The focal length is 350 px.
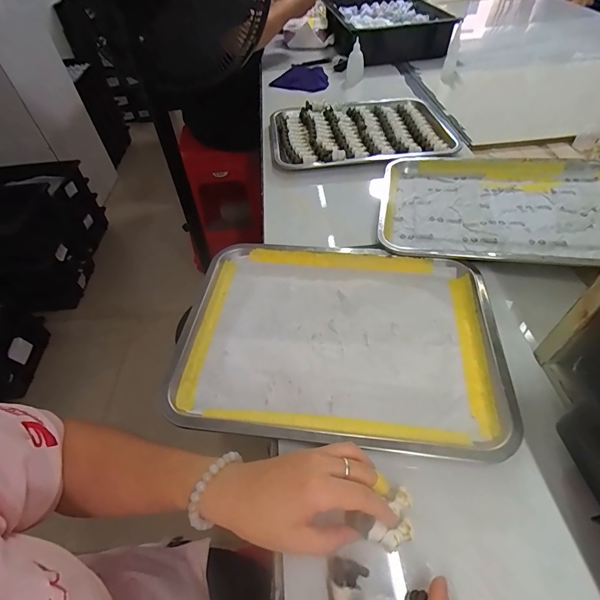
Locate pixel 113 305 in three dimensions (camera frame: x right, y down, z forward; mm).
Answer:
(-851, 24, 1612)

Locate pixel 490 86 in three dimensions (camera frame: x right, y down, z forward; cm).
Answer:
(45.5, -51.0, 84.2)

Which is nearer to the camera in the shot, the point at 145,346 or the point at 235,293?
the point at 235,293

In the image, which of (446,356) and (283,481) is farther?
(446,356)

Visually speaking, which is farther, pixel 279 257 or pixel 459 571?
pixel 279 257

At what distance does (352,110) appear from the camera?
2.504ft

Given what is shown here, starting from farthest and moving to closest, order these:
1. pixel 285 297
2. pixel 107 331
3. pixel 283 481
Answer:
pixel 107 331
pixel 285 297
pixel 283 481

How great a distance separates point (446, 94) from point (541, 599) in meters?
0.990

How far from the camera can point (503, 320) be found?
15.95 inches

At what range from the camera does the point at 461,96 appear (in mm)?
864

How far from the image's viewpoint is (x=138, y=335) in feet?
5.199

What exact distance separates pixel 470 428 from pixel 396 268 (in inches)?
8.38

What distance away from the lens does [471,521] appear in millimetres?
294

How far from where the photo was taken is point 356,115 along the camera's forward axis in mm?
749

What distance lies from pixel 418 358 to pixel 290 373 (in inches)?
5.54

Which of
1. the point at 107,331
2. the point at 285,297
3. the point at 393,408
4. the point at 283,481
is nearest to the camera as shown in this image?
the point at 283,481

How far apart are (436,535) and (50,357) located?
1689 millimetres

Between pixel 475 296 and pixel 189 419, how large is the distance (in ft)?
1.160

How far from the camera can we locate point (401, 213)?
555 millimetres

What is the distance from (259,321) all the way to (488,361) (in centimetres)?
25.8

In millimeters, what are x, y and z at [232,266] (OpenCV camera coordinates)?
(-95, -47, 500)

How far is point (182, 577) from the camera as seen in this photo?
369 millimetres

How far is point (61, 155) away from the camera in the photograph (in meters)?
1.697
